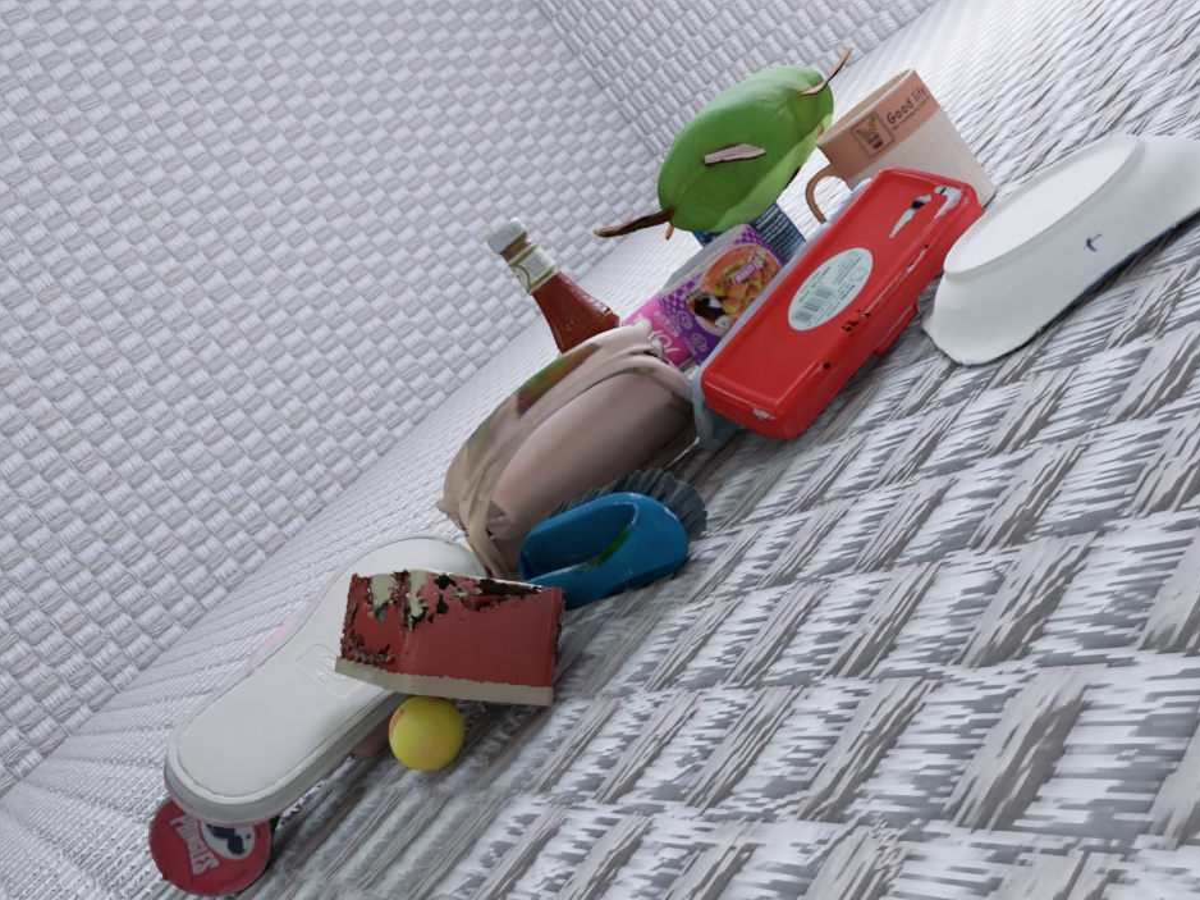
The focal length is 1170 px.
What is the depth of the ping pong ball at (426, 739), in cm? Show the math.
Opposite edges: (388, 732), (465, 732)
True size parallel to the image plane ≈ 4.1 cm
Size in pixels = 465 - 388 = 77 px
Distance = focal length × true size / size in pixels = 1170 × 4.1 / 77 = 62.3 cm
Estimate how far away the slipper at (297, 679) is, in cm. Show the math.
Opposite edges: (188, 814), (468, 548)
True size parallel to the image plane ≈ 24.6 cm
Size in pixels = √((468 - 188)² + (814 - 548)²) = 386 px
Distance = focal length × true size / size in pixels = 1170 × 24.6 / 386 = 74.6 cm
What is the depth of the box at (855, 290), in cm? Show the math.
Opposite edges: (957, 181), (709, 447)
True size parallel to the image plane ≈ 22.7 cm
Size in pixels = √((957 - 709)² + (447 - 181)²) = 364 px
Distance = focal length × true size / size in pixels = 1170 × 22.7 / 364 = 73.0 cm
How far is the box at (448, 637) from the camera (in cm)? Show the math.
Opposite edges: (343, 622), (557, 647)
True size parallel to the image plane ≈ 11.8 cm
Size in pixels = √((557 - 343)² + (647 - 622)²) = 215 px
Distance = focal length × true size / size in pixels = 1170 × 11.8 / 215 = 64.2 cm
